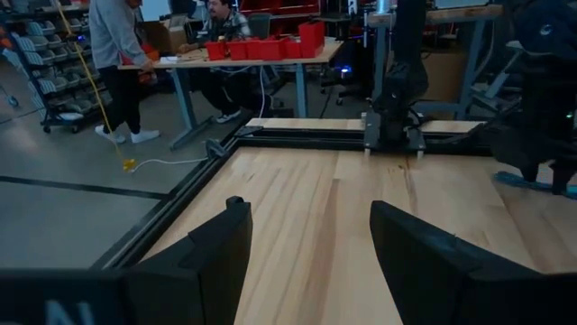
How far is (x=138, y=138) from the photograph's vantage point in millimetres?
2844

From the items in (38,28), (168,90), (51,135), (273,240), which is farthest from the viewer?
(168,90)

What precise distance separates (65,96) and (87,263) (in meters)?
2.623

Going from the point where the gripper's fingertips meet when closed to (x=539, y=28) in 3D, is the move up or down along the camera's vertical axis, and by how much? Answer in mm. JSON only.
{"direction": "up", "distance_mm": 191}

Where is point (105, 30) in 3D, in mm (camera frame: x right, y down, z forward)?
(-1432, -1041, 2228)

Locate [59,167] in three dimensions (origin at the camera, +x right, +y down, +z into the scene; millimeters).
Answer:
(-2052, 19, 2568)

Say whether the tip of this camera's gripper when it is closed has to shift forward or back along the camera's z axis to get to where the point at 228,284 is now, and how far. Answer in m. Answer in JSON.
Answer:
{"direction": "back", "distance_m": 0.033}

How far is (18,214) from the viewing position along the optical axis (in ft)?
6.618

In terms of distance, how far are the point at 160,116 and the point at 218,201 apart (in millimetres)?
3321

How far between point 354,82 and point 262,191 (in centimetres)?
315.7

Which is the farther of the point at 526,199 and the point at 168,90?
the point at 168,90

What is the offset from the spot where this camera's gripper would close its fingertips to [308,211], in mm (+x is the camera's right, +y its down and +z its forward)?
(20, 57, 372)

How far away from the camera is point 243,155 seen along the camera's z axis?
2.218 feet

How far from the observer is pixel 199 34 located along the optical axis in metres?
2.661

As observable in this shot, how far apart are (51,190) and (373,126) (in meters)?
2.626

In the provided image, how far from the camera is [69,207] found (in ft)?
6.693

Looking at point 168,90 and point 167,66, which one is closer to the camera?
point 167,66

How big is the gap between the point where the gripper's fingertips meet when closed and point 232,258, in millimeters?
41

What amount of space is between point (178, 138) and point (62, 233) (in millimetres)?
1242

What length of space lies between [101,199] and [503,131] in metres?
2.377

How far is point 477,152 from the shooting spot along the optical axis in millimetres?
580

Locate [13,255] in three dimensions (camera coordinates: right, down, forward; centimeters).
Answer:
(-159.6, 51.7, 166.9)

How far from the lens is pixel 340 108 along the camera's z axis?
3.081m

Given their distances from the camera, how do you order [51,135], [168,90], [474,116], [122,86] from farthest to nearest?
[168,90]
[51,135]
[122,86]
[474,116]

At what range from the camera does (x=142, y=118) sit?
135.62 inches

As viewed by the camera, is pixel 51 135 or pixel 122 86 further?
pixel 51 135

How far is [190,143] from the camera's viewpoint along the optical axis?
9.180 feet
